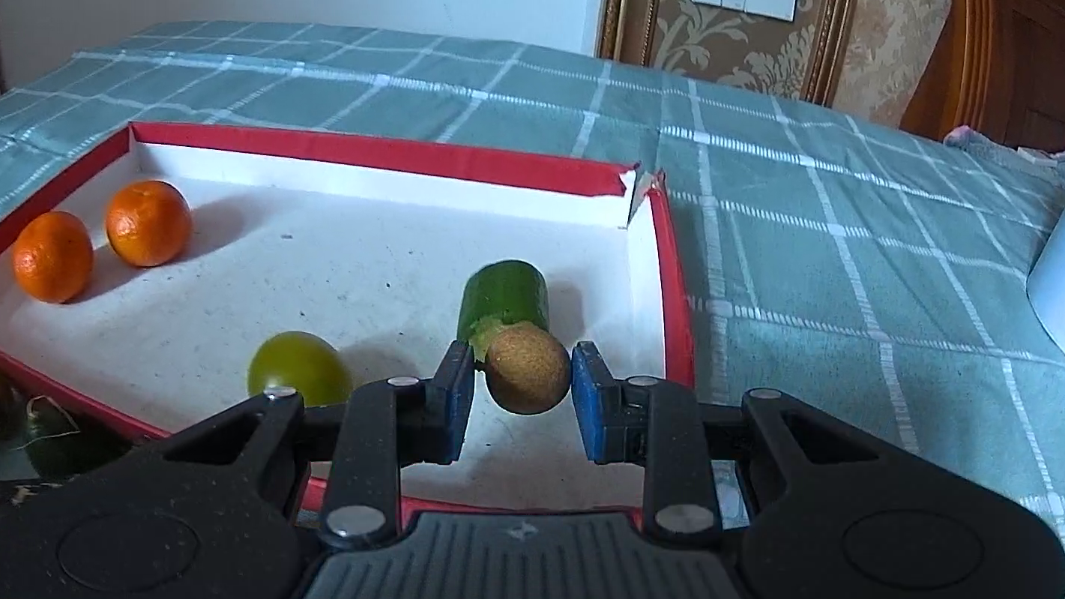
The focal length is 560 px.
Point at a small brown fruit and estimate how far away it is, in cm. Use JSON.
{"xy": [528, 372], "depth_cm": 13.1}
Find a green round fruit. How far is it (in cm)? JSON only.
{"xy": [300, 359], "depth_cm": 16.0}
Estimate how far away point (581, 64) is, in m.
0.55
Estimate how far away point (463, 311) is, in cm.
20.2
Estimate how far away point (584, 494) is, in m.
0.16
